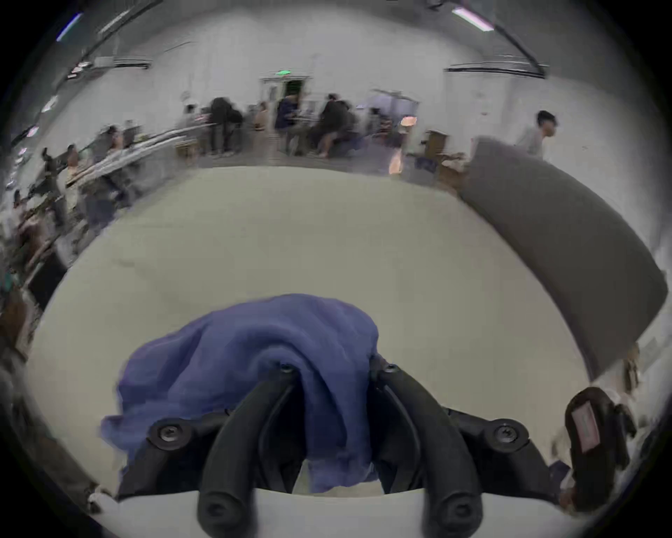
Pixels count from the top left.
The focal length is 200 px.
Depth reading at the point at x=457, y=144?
Its depth is about 582.6 centimeters.
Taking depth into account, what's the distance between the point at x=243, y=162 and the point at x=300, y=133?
It comes to 125.7 centimeters.
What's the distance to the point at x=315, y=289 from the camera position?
I'd say 42.1 centimeters.
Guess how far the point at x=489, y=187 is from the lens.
About 88.7 centimeters.
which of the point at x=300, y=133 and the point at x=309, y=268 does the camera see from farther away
It's the point at x=300, y=133.
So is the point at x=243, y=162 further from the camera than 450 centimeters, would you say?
no
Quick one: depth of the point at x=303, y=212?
67.7 centimeters from the camera.
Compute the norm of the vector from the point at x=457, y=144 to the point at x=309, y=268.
Approximately 867.7 centimeters.
